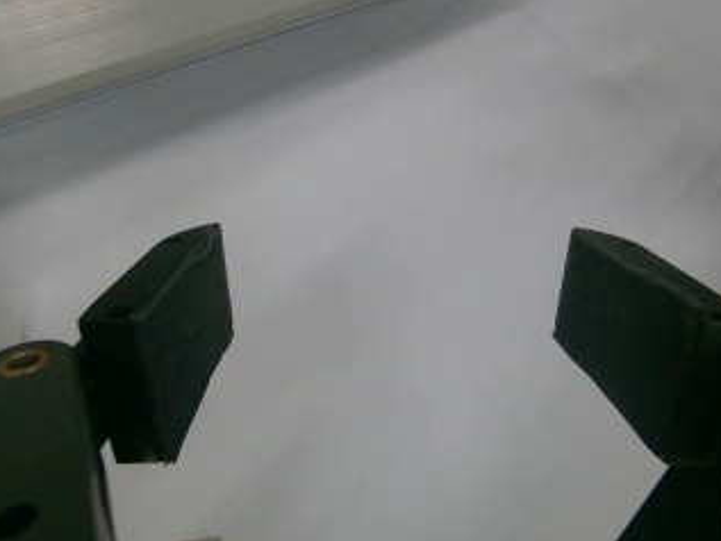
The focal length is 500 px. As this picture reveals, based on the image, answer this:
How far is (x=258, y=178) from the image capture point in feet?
0.78

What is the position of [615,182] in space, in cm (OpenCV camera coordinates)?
(14.9, -5.1, 28.8)

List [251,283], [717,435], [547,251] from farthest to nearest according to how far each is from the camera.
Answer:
[547,251] → [251,283] → [717,435]

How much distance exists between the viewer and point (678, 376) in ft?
0.24

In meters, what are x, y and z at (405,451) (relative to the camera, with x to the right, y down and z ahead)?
(0.017, 0.069, 0.187)

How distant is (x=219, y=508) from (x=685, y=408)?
0.476ft

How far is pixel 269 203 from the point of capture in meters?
0.23

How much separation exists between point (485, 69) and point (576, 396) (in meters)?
0.21

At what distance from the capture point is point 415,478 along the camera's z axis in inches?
7.20

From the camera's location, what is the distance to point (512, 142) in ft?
0.94

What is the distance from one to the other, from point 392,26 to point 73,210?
223 mm

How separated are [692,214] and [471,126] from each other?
0.459 feet

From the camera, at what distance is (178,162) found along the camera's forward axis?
0.23m

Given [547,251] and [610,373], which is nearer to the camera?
[610,373]

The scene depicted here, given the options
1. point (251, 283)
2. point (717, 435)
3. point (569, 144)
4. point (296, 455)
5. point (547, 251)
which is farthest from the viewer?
point (569, 144)

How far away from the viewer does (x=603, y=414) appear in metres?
0.21

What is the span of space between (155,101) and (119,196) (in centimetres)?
6.1

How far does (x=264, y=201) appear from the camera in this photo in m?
0.23

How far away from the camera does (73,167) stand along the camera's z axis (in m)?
0.22

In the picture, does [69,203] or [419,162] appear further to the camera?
[419,162]

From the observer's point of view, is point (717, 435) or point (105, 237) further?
point (105, 237)

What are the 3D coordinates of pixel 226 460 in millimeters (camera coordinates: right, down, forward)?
(-47, 67, 173)

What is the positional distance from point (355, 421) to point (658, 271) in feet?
0.43
